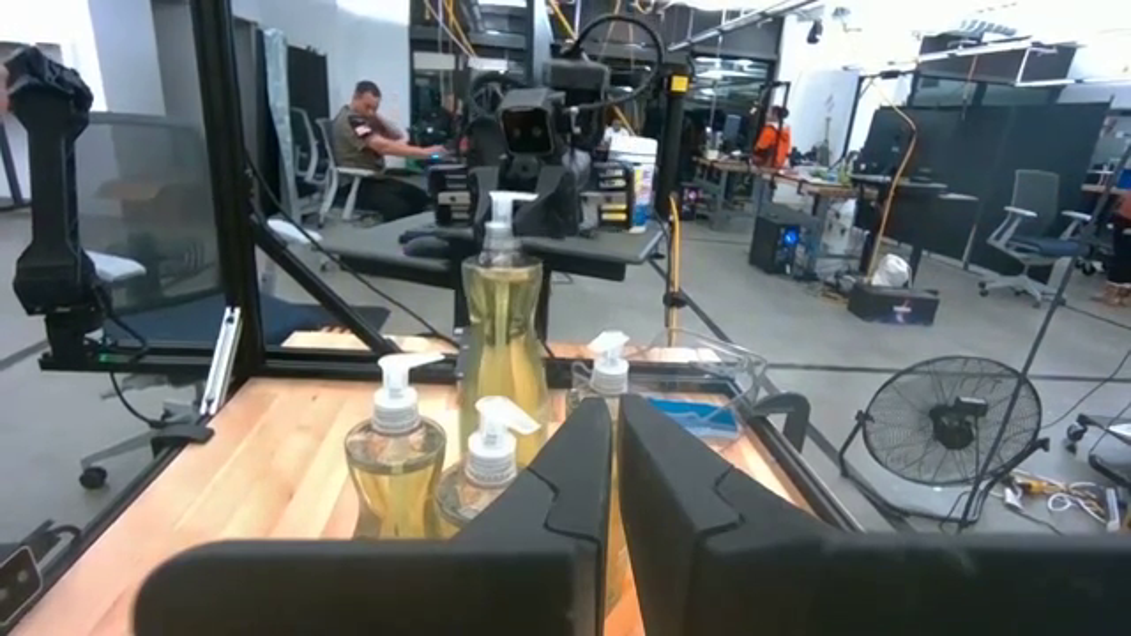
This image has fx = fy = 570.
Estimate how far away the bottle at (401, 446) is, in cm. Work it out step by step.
Physical size ~ 6.0 cm
Edges: (345, 446), (444, 446)
Size in pixels = 444 - 345 = 99 px
Distance = focal length * physical size / size in pixels = 570 * 6.0 / 99 = 34.5 cm
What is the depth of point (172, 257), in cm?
185.9
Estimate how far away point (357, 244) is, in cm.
136.5
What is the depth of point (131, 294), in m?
1.75
